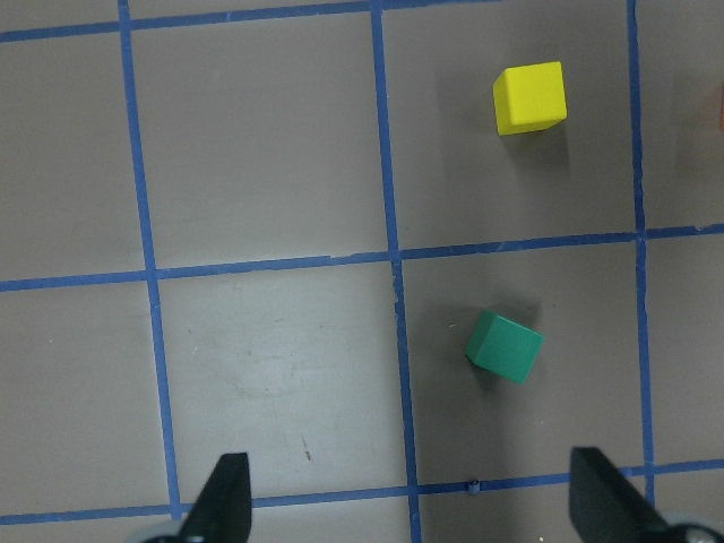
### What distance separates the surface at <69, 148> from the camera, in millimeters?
502 millimeters.

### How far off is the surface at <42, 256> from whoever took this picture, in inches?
20.1 inches.

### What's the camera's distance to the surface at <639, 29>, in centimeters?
49.9 centimeters.

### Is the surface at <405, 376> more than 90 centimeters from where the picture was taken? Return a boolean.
False

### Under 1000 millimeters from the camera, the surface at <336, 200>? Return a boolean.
True

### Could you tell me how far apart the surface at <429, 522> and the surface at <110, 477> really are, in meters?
0.324 meters.

